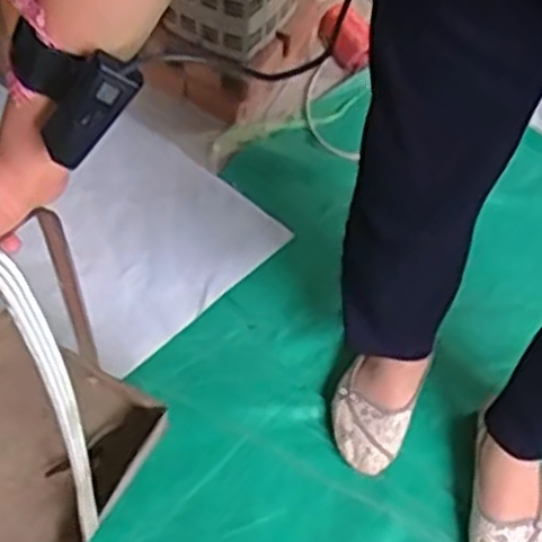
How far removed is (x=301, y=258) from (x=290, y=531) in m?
0.40

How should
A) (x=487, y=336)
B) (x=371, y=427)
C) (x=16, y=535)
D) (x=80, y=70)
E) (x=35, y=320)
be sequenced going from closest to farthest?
1. (x=80, y=70)
2. (x=35, y=320)
3. (x=16, y=535)
4. (x=371, y=427)
5. (x=487, y=336)

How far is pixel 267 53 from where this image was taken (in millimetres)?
1335

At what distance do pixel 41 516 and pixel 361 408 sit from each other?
0.41 metres

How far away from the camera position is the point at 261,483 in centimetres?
106.9

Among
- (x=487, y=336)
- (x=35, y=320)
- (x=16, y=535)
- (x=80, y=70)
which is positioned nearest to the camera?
(x=80, y=70)

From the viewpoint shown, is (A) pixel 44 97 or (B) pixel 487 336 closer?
(A) pixel 44 97

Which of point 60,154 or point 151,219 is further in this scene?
point 151,219

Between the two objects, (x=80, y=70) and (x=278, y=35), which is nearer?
(x=80, y=70)

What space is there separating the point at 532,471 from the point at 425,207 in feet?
1.43

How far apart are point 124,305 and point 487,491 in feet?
1.75

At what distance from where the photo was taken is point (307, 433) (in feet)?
3.65

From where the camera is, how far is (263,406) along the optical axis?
44.26 inches

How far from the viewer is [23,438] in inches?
39.19

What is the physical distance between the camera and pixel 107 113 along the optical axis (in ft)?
1.66

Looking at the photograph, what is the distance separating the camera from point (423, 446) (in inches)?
44.16

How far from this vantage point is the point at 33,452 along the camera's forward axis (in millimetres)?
998

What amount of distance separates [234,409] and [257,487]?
10.7 centimetres

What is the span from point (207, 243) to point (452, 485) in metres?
0.48

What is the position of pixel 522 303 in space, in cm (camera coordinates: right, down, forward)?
(35.6, 4.8, 125.2)

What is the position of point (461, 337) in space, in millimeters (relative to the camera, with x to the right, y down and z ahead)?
(266, 94, 1229)

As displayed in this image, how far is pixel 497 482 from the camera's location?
103.2cm

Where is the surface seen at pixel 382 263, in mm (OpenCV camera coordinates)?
(101, -7, 797)
